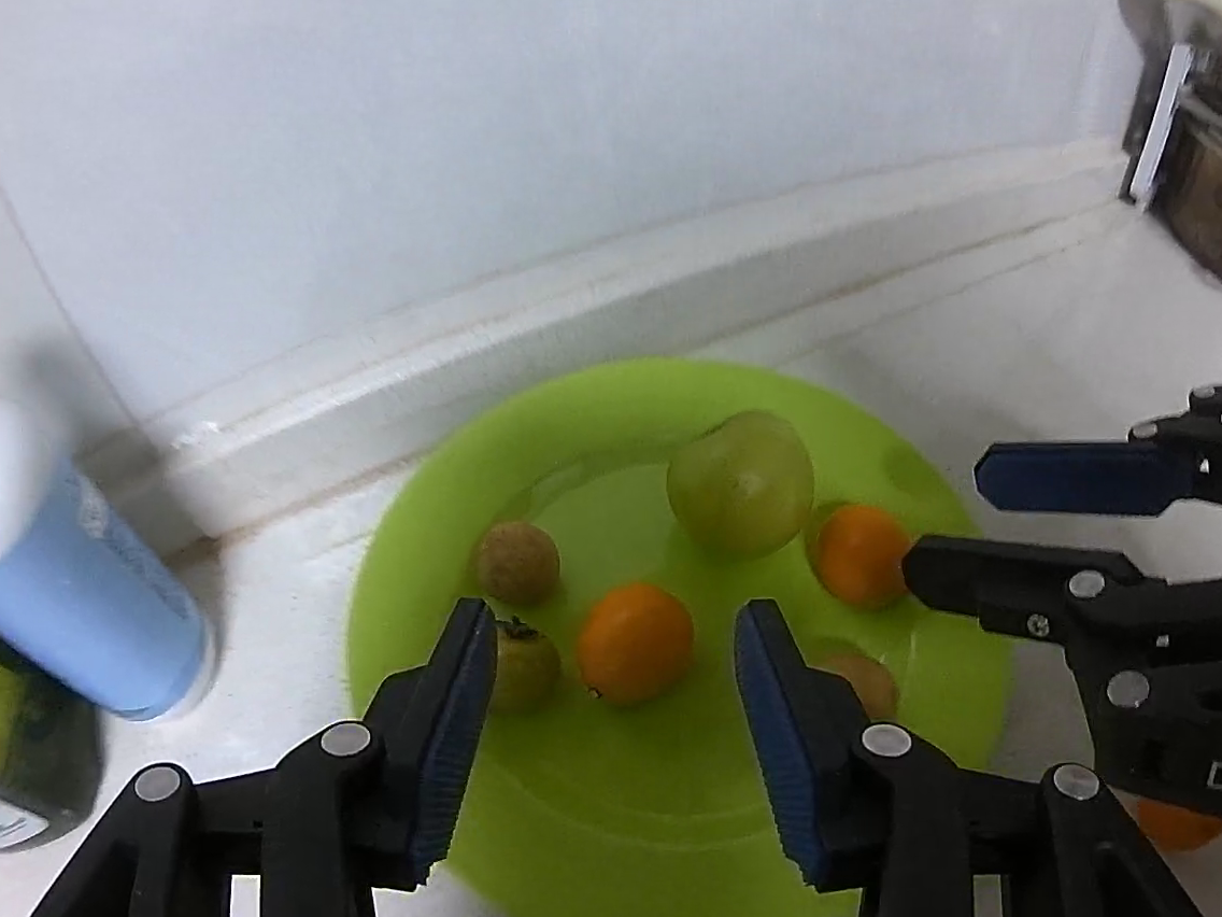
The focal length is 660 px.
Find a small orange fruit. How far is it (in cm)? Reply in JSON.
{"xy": [637, 637], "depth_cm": 18.4}
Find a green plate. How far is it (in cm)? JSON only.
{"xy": [608, 827], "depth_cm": 16.7}
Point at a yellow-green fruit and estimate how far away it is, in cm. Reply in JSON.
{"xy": [529, 666], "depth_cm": 18.5}
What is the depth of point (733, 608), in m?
0.216
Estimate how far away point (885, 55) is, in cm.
25.6
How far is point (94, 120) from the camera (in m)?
0.134
